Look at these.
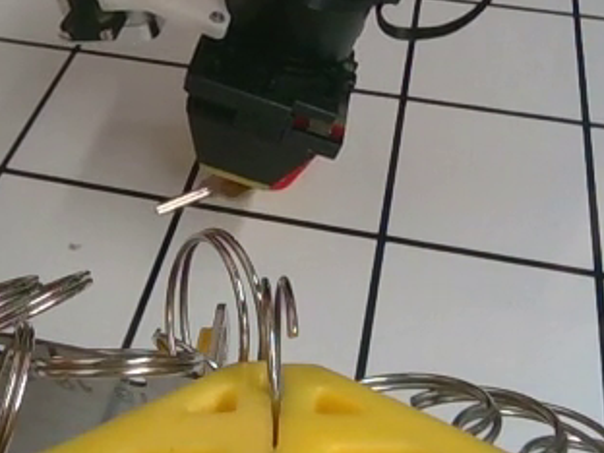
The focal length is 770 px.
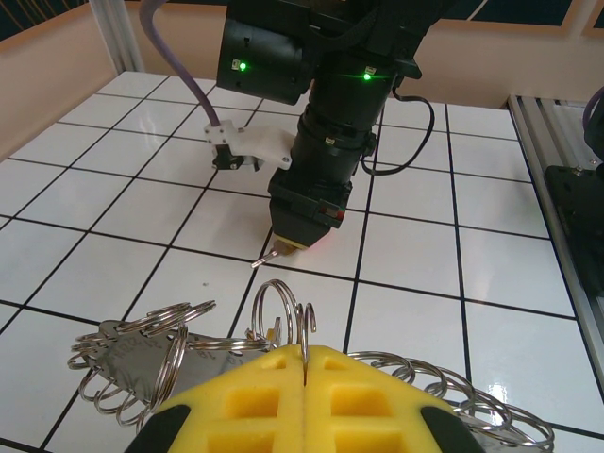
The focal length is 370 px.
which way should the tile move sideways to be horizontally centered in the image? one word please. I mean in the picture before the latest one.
left
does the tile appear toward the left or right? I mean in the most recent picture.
right
